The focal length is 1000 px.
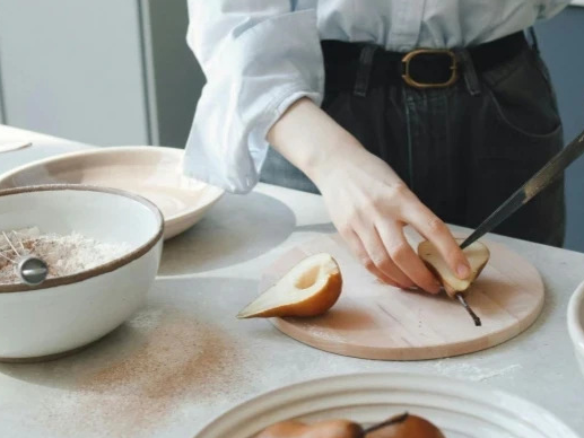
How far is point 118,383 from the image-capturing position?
775 millimetres

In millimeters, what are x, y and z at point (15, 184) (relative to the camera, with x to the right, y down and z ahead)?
(-302, -38, 1107)

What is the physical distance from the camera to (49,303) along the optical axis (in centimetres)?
75

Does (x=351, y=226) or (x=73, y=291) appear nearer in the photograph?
(x=73, y=291)

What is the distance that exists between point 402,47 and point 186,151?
0.92 ft

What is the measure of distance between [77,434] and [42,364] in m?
0.11

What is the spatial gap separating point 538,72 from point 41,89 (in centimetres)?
179

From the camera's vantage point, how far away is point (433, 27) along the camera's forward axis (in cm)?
114

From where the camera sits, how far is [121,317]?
807 mm

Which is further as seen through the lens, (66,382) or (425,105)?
(425,105)

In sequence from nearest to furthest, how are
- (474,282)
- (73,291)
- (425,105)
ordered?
(73,291)
(474,282)
(425,105)

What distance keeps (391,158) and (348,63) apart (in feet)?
0.41

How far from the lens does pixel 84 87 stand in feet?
8.55

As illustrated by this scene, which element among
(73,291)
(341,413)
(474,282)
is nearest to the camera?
(341,413)

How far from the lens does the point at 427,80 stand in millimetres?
1155

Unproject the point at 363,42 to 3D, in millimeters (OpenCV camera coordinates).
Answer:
(83, -206, 1162)

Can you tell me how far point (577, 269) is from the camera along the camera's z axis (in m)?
0.95

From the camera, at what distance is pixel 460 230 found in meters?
1.03

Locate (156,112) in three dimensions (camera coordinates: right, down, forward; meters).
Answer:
(-0.33, -0.26, 2.49)

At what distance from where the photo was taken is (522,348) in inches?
31.8

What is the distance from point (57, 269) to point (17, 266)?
53 mm

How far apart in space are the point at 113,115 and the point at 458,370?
1919 millimetres

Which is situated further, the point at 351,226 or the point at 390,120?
the point at 390,120
